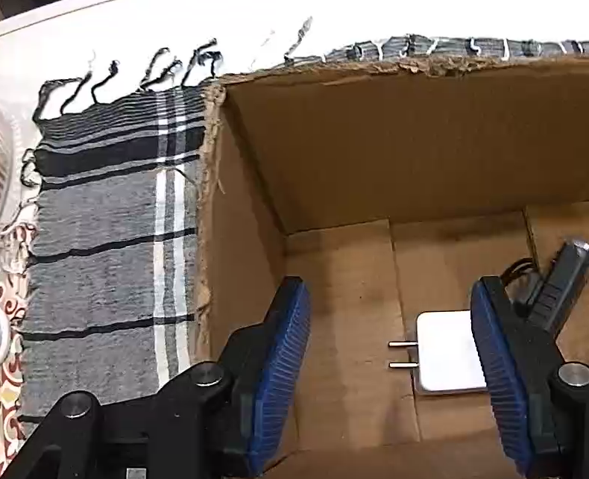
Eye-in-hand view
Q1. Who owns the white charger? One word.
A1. Unknown

Q2. What distance is the open cardboard box at [455, 143] from the camera at, in meters?
A2. 0.200 m

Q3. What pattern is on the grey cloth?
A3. Black and white stripes

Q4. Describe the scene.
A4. A gripper with two blue-padded fingers reaches over an open cardboard box. Inside are a white plug with two metal prongs and a black object with a dark cable or loop beside it. The box sits on a grey fringed cloth over a white surface.

Q5. From where this photo was taken, how far away is the point at [270, 107], in meters?
A5. 0.176 m

Q6. Find the distance between the white plug charger at [445, 351] and the camera. Report lengths in meters.
A6. 0.232 m

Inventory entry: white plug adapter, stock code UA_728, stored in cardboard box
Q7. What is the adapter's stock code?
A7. UA_728

